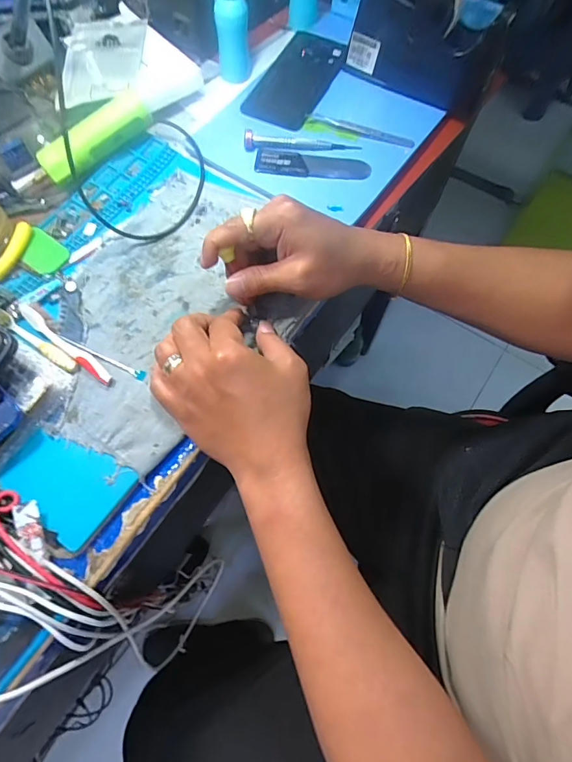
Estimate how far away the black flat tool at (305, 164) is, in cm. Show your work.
Opposite edges: (254, 160), (371, 172)
Physical size across the line of sight ~ 12.1 cm
Size in pixels = sqrt((371 - 254)**2 + (172 - 160)**2) = 118 px
Focal length ~ 420 px
Depth = focal length * physical size / size in pixels = 420 * 12.1 / 118 = 43.1 cm
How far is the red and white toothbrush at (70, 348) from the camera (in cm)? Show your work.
Opposite edges: (18, 305), (111, 382)
Physical size across the line of sight ~ 10.3 cm
Size in pixels = sqrt((111 - 18)**2 + (382 - 305)**2) = 121 px
Depth = focal length * physical size / size in pixels = 420 * 10.3 / 121 = 35.8 cm
